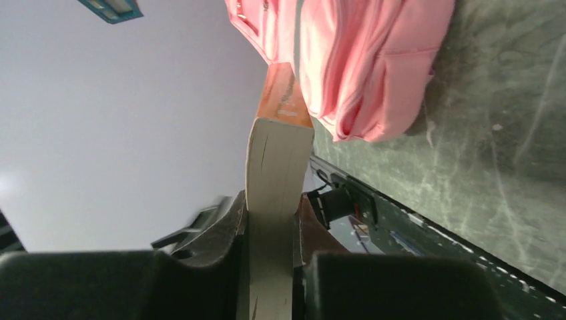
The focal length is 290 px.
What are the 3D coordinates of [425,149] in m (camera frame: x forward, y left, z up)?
(0.337, -0.160, 0.011)

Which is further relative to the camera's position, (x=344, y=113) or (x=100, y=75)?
(x=100, y=75)

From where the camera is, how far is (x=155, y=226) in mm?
823

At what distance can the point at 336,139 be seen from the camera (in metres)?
0.381

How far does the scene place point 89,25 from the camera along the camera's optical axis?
70.1 cm

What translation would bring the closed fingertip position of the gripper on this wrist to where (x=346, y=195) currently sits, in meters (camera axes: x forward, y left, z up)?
(0.454, -0.128, -0.057)

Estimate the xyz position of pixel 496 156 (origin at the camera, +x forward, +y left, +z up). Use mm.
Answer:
(246, -179, 2)

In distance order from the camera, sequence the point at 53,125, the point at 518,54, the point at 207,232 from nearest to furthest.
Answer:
the point at 207,232 → the point at 518,54 → the point at 53,125

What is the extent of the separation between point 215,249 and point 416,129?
12.54 inches

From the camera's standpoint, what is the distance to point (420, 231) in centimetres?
40.4

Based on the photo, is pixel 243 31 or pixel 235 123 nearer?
pixel 243 31

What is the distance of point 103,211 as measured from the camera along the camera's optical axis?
0.784 metres

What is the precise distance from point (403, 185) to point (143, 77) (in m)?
0.685

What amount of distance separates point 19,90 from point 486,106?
0.936 meters

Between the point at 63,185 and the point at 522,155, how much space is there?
93.7 centimetres

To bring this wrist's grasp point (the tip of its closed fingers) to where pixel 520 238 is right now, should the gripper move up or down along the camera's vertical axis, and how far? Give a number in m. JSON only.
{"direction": "down", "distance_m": 0.050}

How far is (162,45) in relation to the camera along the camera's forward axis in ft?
2.448

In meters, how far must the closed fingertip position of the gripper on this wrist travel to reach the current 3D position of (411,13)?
0.194

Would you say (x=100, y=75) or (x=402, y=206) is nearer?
(x=402, y=206)

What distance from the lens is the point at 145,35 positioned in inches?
28.85

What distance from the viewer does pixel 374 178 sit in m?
0.500

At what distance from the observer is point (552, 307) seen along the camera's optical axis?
29 mm

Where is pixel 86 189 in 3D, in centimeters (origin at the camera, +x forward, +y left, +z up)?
(76.5, 53.8, -8.1)

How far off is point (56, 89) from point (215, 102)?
1.257 ft

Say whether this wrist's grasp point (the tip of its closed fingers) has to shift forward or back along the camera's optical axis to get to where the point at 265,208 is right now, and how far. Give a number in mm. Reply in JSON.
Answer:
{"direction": "back", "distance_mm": 37}

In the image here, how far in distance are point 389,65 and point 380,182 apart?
264 mm

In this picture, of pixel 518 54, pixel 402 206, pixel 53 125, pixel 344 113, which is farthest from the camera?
pixel 53 125
